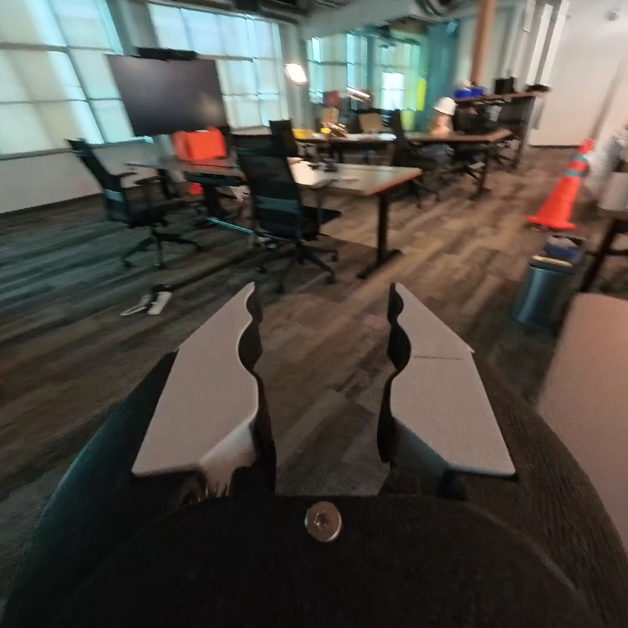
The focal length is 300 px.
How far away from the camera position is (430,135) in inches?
145.71

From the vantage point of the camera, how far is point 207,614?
4.2cm

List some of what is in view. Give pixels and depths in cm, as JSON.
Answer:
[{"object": "cone", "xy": [558, 197], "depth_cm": 257.2}]

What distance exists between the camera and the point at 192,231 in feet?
11.663

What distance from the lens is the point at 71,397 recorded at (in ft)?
5.027

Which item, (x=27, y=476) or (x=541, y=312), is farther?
(x=541, y=312)

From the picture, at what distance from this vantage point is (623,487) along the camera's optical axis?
0.217 metres

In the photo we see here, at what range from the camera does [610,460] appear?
0.767 feet

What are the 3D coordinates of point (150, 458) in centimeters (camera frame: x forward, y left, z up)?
(6.6, 3.4, -3.0)

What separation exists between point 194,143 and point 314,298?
2502 mm

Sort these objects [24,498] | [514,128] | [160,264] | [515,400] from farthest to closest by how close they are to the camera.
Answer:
[514,128], [160,264], [24,498], [515,400]

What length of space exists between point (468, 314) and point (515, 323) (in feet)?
0.802

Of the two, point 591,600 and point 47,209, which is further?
point 47,209

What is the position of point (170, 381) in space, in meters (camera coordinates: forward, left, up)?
(0.084, 0.039, -0.018)

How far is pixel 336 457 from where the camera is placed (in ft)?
3.718

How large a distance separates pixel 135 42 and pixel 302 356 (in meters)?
6.477

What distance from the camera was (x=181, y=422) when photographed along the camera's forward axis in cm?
7.3

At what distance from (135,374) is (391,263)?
1.903 meters
